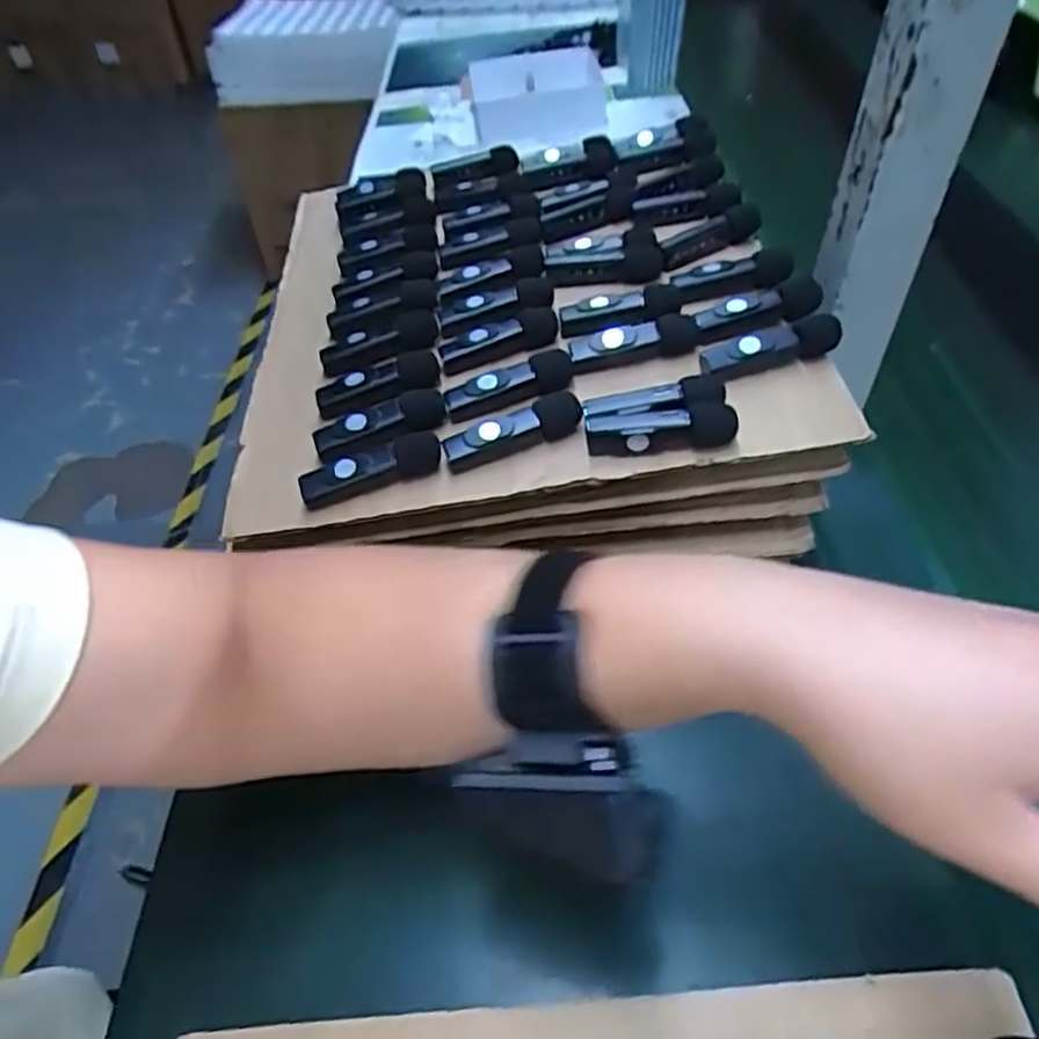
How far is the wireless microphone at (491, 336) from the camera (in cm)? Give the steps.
Opposite edges: (440, 357), (557, 320)
Actual size across the view ≈ 6.4 cm
Size in the image = sqrt((557 - 440)^2 + (357 - 320)^2) = 123 px
Focal length ≈ 740 px
Depth = focal length * actual size / size in the image = 740 * 6.4 / 123 = 38.5 cm
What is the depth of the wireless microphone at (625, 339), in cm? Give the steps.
Opposite edges: (571, 357), (697, 330)
Actual size across the view ≈ 6.4 cm
Size in the image = sqrt((697 - 571)^2 + (357 - 330)^2) = 129 px
Depth = focal length * actual size / size in the image = 740 * 6.4 / 129 = 36.7 cm
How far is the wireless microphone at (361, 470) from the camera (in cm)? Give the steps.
Opposite edges: (300, 490), (440, 448)
Actual size across the view ≈ 6.7 cm
Size in the image = sqrt((440 - 300)^2 + (490 - 448)^2) = 146 px
Depth = focal length * actual size / size in the image = 740 * 6.7 / 146 = 34.0 cm
